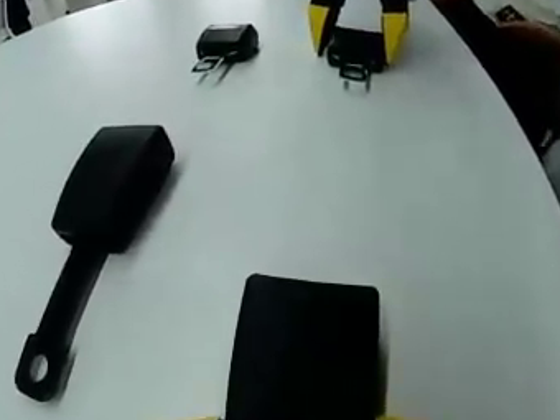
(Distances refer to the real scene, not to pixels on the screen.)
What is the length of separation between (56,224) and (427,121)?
0.25 m

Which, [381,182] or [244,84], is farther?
[244,84]

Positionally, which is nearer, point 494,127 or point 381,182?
point 381,182

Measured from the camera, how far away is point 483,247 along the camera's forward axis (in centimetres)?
16.1

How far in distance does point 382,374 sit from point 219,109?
0.679 feet

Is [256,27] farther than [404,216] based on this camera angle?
Yes

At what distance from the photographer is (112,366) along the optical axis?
0.425 ft

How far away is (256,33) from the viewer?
1.015ft

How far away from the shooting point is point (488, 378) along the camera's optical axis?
11.7 cm

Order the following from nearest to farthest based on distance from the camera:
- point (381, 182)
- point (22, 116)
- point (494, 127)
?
1. point (381, 182)
2. point (494, 127)
3. point (22, 116)

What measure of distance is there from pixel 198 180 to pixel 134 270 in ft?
0.22

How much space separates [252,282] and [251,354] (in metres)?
0.03

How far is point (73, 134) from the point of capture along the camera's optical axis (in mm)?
251

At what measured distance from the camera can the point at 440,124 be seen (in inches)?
9.07

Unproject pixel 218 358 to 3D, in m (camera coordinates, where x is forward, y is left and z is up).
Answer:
(0.132, 0.026, -0.060)

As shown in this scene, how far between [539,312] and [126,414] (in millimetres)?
200

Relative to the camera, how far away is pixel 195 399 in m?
0.12

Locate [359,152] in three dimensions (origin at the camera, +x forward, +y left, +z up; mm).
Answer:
(210, -49, 36)

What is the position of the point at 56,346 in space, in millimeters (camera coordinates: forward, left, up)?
(130, 107, -61)

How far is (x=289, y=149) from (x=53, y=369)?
0.587ft

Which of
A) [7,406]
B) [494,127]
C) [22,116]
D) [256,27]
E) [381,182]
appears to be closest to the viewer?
[7,406]

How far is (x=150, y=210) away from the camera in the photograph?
0.615 ft

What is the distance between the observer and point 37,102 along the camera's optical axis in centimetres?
31.0
